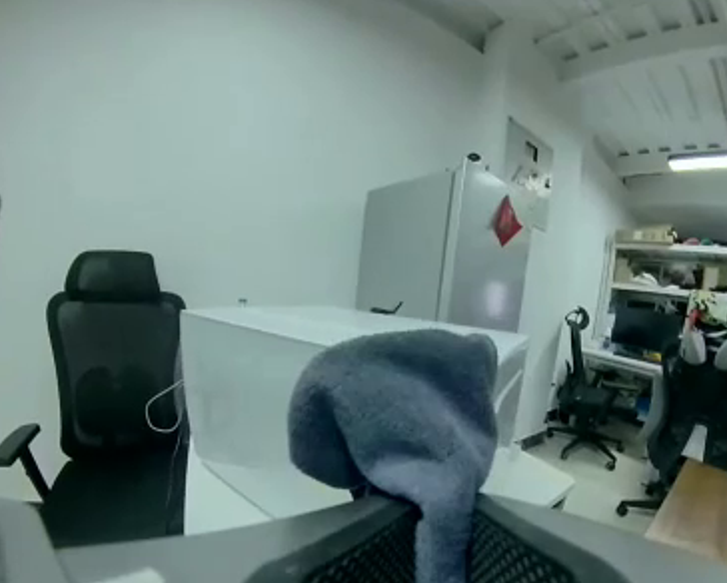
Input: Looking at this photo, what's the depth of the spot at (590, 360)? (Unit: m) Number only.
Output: 2.06
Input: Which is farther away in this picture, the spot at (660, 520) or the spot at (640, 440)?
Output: spot at (640, 440)
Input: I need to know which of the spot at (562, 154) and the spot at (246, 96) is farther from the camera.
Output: spot at (562, 154)
